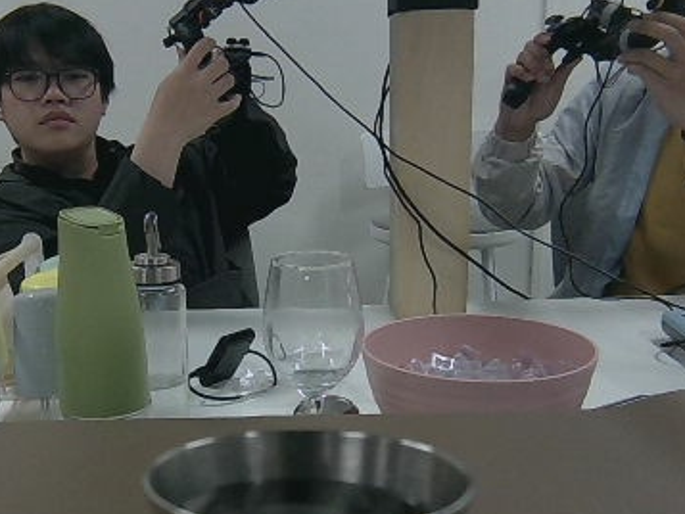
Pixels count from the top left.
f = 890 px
[request] Judging by depth only, is the surface at (x=131, y=179) nearer to the viewer than the surface at (x=492, y=509)?
[reply] no
[request] What's the front-to-back distance from the surface at (x=636, y=361) to the surface at (x=208, y=100), relative to the camera? A rough figure will do. Tell me briefly.
[reply] Looks like 167 millimetres.
[request] the depth at the surface at (x=601, y=110)? A rough figure will do. Tell me briefly.
[reply] Somewhere near 1549 millimetres.
[request] How far do you reckon the surface at (x=636, y=361) is from the surface at (x=601, y=110)? A rough figure will do. Answer in a sentence.
[reply] It's about 625 millimetres.
[request] How far off is the surface at (x=440, y=401) from whoever took this picture? A rough figure will do. Answer in a sentence.
[reply] The depth is 701 millimetres.
[request] Distance of the surface at (x=461, y=344) from camera < 2000 millimetres?
[reply] yes
[request] Tell me how far it is between the surface at (x=461, y=344) and the surface at (x=131, y=179). A rough figure will do. Tell me briefly.
[reply] 555 millimetres
[request] I want to know how far the surface at (x=440, y=401) is from the surface at (x=208, y=100). A rough figure will do. Answer in a sentence.
[reply] The distance is about 657 millimetres.
